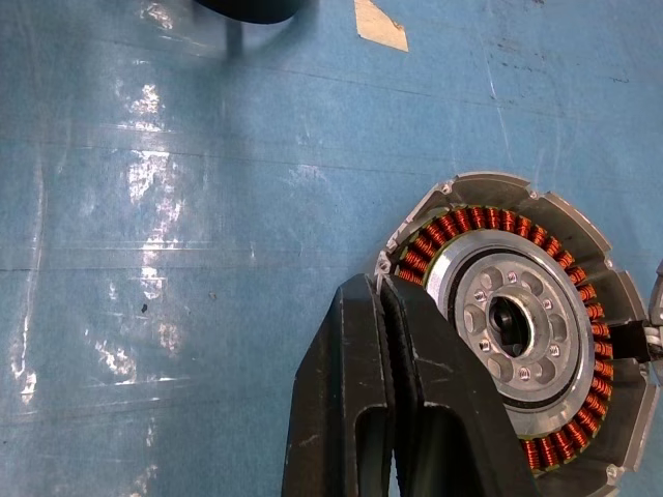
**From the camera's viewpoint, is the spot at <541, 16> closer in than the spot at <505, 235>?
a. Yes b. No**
b.

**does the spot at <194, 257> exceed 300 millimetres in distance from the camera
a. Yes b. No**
b.

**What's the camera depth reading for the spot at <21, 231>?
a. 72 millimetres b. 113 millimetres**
b.

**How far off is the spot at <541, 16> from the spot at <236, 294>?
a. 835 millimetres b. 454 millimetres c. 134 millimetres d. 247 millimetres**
d.

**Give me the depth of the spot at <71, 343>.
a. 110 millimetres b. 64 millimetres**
a.

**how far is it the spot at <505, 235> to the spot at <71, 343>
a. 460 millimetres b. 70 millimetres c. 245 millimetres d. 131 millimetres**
d.

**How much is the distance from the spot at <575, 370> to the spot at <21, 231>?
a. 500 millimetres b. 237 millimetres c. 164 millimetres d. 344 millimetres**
c.

